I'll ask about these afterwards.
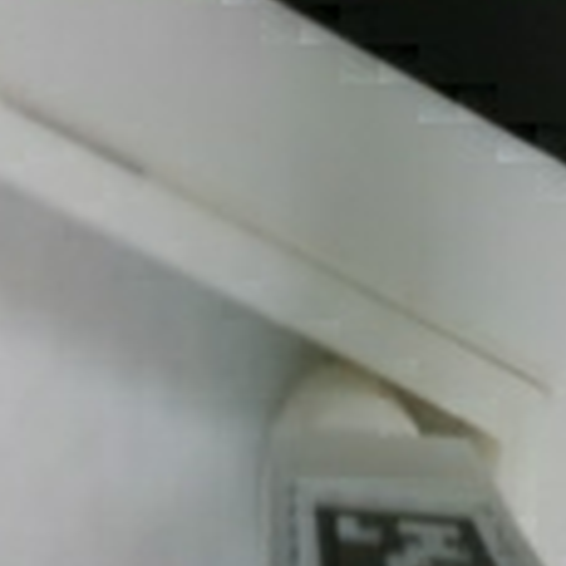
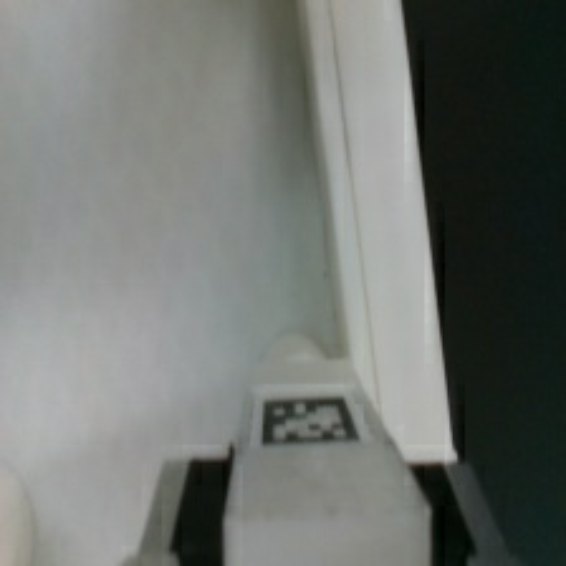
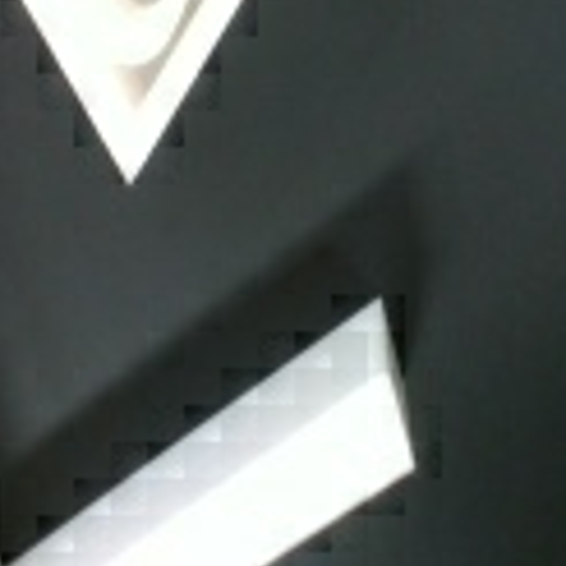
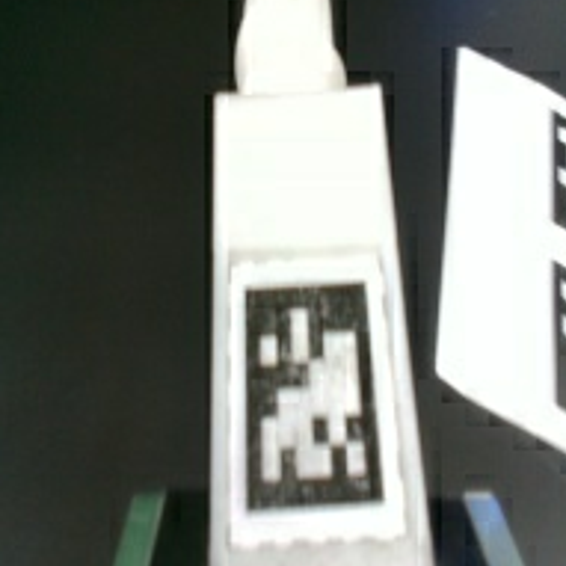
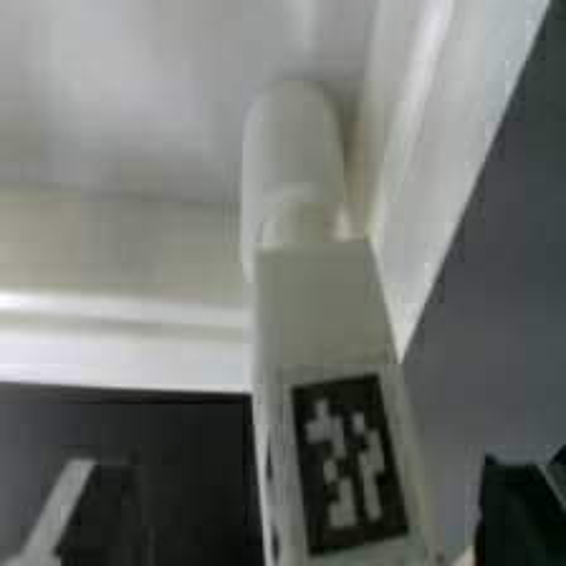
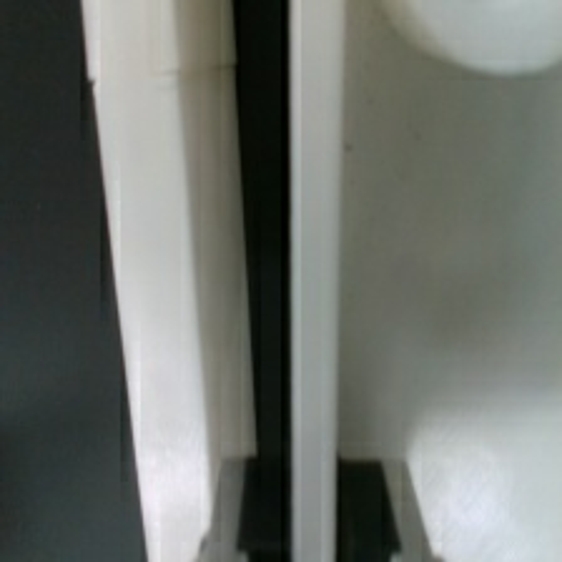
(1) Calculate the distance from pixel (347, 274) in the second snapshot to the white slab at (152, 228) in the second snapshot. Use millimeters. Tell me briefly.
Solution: I get 72 millimetres.
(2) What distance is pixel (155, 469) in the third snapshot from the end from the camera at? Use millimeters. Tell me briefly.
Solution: The depth is 174 millimetres.
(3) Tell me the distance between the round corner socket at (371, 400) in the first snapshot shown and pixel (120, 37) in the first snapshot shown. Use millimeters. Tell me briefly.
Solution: That's roughly 51 millimetres.
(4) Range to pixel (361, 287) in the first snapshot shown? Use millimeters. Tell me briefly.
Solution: I'd estimate 123 millimetres.
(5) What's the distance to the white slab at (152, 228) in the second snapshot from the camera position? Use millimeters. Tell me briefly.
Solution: It's roughly 146 millimetres from the lens.
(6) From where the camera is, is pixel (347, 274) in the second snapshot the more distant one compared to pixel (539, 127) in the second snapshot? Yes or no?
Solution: no
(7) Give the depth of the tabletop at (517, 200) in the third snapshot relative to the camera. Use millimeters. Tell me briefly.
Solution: The camera is 228 millimetres from the tabletop at (517, 200) in the third snapshot.
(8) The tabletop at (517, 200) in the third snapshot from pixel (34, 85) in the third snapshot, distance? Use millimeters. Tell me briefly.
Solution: Close to 152 millimetres.
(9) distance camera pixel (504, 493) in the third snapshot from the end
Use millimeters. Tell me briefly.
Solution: I'd say 191 millimetres.
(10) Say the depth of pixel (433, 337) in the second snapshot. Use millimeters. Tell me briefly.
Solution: That's 125 millimetres.
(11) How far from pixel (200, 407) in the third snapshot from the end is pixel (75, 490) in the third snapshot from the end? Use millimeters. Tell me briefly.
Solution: Somewhere around 47 millimetres.
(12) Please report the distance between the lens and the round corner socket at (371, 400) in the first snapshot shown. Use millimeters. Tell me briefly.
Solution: Roughly 130 millimetres.
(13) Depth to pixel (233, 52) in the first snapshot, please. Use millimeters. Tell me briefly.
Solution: Looks like 121 millimetres.
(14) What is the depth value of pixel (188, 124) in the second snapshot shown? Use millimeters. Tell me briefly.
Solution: It's roughly 145 millimetres from the lens.
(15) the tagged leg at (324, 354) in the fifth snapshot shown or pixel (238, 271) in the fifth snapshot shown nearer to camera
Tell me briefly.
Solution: The closer one is the tagged leg at (324, 354) in the fifth snapshot shown.
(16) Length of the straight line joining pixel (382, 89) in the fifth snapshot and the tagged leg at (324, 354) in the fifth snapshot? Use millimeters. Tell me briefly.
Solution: About 46 millimetres, straight-line.
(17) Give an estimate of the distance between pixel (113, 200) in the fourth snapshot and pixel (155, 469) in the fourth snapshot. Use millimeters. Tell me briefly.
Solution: About 74 millimetres.
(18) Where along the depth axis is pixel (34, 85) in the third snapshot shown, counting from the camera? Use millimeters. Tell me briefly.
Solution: Somewhere near 225 millimetres.
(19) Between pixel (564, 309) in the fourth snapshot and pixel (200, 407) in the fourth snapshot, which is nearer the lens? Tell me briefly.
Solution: Pixel (200, 407) in the fourth snapshot, by the look of it.
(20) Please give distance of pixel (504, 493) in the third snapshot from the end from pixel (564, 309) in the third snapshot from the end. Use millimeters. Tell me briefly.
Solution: I get 70 millimetres.
